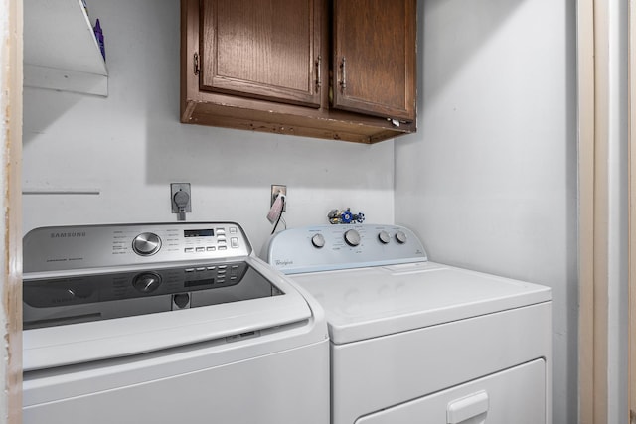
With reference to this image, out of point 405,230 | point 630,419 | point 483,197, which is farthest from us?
point 405,230

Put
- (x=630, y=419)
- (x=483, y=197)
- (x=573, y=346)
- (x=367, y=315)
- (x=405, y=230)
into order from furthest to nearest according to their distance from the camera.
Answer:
(x=405, y=230), (x=483, y=197), (x=573, y=346), (x=630, y=419), (x=367, y=315)

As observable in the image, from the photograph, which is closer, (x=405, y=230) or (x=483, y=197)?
(x=483, y=197)

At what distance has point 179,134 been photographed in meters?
1.19

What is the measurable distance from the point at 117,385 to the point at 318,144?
48.0 inches

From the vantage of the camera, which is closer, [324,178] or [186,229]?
[186,229]

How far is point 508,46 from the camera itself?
43.6 inches

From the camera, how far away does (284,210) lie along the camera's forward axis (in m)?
1.38

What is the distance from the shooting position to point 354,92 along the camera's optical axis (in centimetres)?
115

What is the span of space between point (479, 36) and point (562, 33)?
12.4 inches

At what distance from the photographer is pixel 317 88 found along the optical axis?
3.61ft

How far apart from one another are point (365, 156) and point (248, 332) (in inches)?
48.2

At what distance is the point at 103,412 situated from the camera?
42cm

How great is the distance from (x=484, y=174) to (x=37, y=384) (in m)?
1.36

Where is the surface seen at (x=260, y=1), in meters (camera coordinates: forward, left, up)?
(1.00, 0.19, 0.71)

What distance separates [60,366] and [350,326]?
0.47 meters

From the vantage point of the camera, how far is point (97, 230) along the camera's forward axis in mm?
934

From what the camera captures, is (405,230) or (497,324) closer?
(497,324)

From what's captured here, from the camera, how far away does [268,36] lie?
1.02 meters

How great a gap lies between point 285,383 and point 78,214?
989 mm

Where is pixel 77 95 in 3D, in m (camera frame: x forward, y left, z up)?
(1.05, 0.85, 0.41)

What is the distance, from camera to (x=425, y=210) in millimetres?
1455

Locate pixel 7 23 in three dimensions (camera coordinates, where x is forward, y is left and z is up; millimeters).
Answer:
(289, 301, 183)
